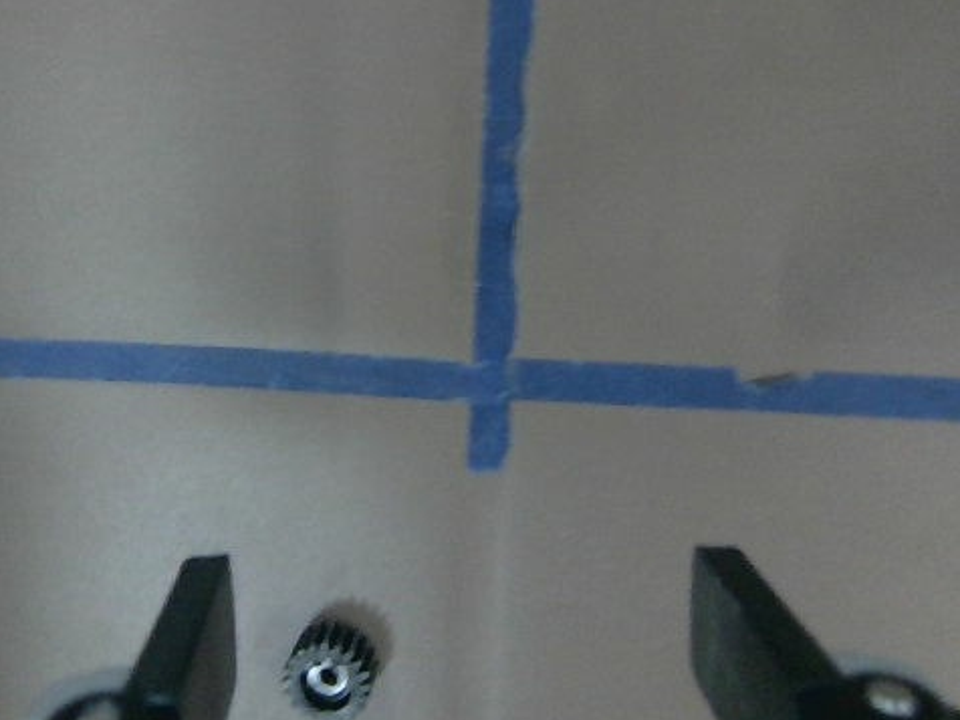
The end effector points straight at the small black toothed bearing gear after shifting 1 inch to the left and 2 inches down.
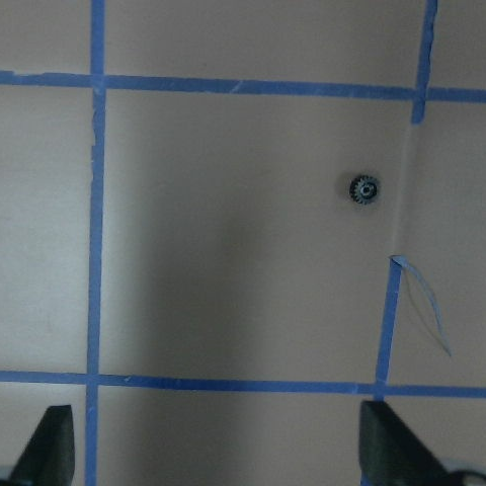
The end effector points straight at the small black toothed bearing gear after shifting 5 inches to the right and 3 inches up.
